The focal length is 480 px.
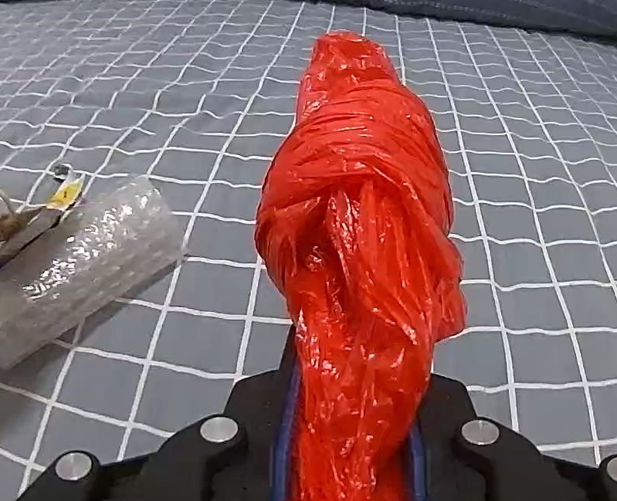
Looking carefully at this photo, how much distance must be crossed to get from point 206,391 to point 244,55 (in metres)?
0.425

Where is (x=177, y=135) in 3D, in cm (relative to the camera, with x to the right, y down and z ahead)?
(-11.3, -9.7, 39.0)

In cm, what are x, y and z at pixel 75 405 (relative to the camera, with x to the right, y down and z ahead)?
(-12.2, 8.1, 21.7)

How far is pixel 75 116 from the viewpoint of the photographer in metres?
0.416

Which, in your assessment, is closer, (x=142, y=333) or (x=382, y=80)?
(x=382, y=80)

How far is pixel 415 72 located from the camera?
0.521 metres

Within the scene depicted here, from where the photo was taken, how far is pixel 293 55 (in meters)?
0.539

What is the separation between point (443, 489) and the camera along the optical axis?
2.59 inches

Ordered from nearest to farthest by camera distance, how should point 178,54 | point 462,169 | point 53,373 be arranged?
point 53,373, point 462,169, point 178,54

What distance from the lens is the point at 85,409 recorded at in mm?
215

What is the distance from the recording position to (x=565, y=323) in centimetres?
26.1

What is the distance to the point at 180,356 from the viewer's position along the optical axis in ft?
0.794

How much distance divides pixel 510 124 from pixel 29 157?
0.457 meters

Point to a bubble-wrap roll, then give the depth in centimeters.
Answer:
[80,262], 24.0 centimeters

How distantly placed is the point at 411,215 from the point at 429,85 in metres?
0.447

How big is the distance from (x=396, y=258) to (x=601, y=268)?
27.6 cm

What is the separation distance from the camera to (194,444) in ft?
0.242

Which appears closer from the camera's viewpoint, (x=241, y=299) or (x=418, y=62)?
(x=241, y=299)

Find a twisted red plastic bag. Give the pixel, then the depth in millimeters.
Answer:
[358,247], 93 millimeters
